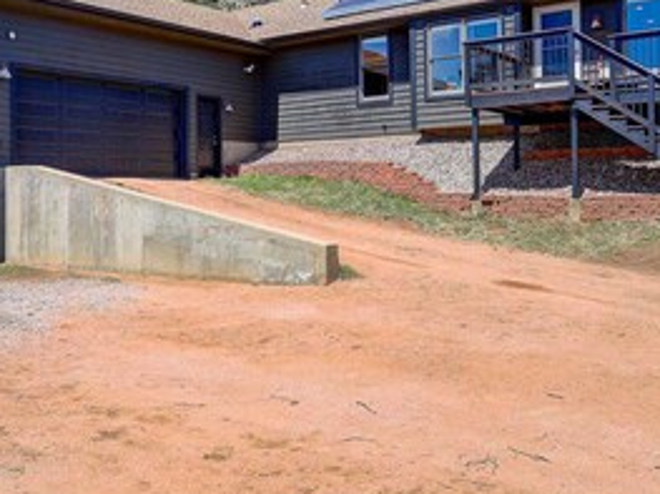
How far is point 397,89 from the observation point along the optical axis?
65.8ft

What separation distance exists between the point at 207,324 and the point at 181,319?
0.40 meters

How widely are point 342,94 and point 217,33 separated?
370 cm

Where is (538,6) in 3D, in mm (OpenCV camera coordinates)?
(4740, -5609, 18583)

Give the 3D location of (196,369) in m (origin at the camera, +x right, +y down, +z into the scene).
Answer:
(-1.11, 1.00, 6.38)

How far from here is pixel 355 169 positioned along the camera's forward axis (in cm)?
1932

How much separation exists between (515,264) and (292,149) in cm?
1036

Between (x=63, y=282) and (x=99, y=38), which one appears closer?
(x=63, y=282)

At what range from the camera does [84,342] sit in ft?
23.7

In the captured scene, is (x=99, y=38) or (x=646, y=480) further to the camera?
(x=99, y=38)

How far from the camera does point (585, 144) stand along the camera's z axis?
17142 millimetres

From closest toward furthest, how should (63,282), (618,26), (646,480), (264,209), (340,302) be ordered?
(646,480)
(340,302)
(63,282)
(264,209)
(618,26)

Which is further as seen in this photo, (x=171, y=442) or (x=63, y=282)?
(x=63, y=282)

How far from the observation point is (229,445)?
15.5ft

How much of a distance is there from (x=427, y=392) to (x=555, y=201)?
10848 millimetres

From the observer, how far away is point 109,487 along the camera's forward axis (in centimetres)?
407

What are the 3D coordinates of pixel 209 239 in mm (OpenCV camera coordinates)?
(-1676, -111, 10585)

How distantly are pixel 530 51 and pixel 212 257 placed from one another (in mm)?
10323

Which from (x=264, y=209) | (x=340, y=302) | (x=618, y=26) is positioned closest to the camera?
(x=340, y=302)

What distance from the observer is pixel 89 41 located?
1676 cm

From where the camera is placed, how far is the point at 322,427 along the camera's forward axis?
5064mm

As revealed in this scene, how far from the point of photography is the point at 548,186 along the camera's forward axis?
16537mm

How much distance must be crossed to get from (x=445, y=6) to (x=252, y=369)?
1495 cm
